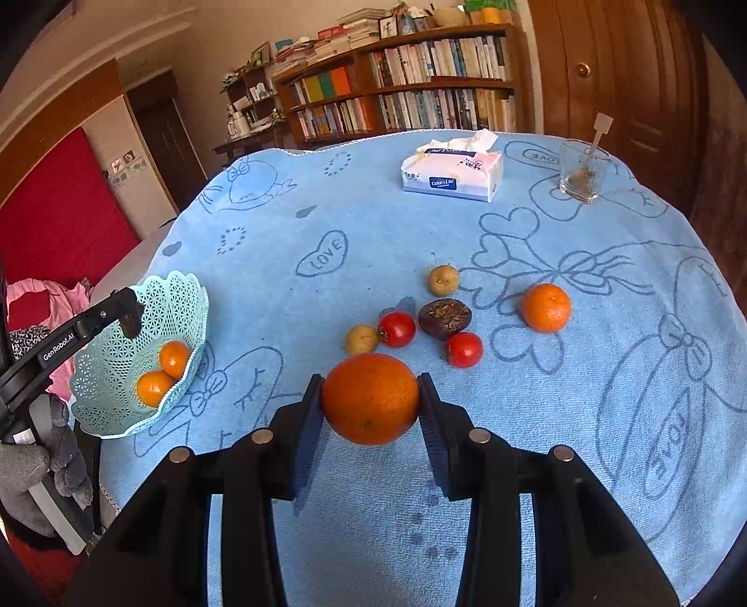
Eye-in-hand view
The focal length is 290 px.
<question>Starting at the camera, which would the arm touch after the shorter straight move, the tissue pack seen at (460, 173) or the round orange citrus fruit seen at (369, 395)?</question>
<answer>the round orange citrus fruit</answer>
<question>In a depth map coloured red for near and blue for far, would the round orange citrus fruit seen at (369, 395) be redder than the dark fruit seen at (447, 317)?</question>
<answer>yes</answer>
